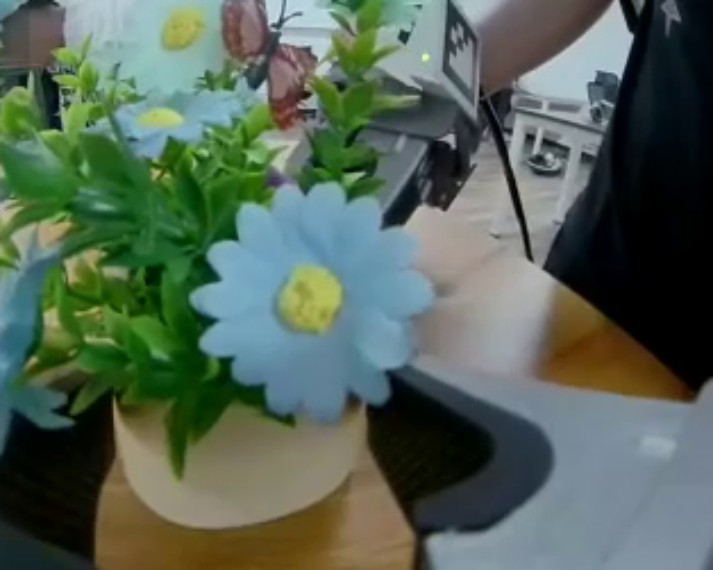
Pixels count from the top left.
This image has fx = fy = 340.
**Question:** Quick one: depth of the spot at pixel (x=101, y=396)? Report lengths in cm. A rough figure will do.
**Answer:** I'd estimate 8 cm.

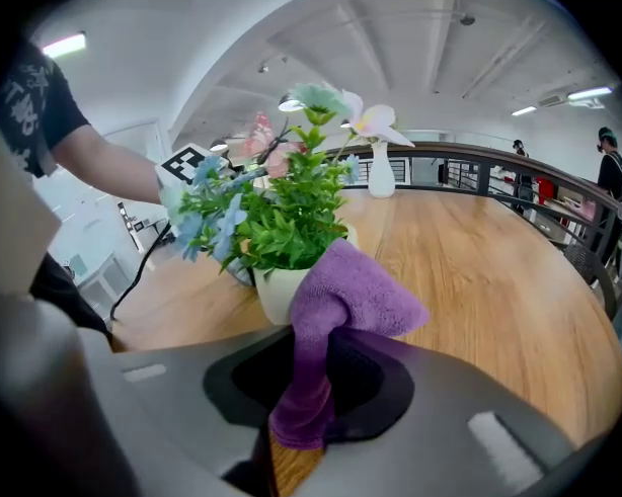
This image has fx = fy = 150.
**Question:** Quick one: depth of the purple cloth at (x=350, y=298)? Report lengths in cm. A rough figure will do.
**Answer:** I'd estimate 9 cm.

